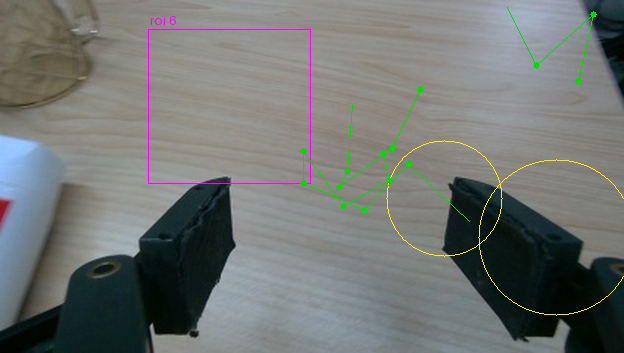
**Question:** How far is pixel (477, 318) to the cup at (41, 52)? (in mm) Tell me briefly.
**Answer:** The 3D distance between pixel (477, 318) and the cup at (41, 52) comes to 284 mm.

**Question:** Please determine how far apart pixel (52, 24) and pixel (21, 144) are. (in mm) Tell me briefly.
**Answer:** A string stretched from pixel (52, 24) to pixel (21, 144) would measure 105 mm.

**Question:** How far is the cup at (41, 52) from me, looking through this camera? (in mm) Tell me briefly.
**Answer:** The cup at (41, 52) has a depth from the camera of 203 mm.

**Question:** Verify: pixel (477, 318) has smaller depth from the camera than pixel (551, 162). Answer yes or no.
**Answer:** Yes

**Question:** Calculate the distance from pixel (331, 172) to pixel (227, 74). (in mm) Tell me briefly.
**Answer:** The actual distance between pixel (331, 172) and pixel (227, 74) is close to 115 mm.

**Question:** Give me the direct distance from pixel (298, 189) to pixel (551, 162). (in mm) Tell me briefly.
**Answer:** The Euclidean distance from pixel (298, 189) to pixel (551, 162) measures 133 mm.

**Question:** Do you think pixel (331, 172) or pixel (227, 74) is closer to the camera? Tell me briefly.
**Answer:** Of pixel (331, 172) and pixel (227, 74), the lower depth value goes to pixel (331, 172).

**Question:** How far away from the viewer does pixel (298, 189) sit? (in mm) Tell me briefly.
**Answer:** Measured from the camera, pixel (298, 189) is 164 mm away.

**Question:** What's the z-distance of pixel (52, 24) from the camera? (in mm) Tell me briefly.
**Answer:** The camera sees pixel (52, 24) at a depth of 203 mm.

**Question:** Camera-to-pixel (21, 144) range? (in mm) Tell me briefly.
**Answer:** The estimated depth of pixel (21, 144) from the camera is 146 mm.

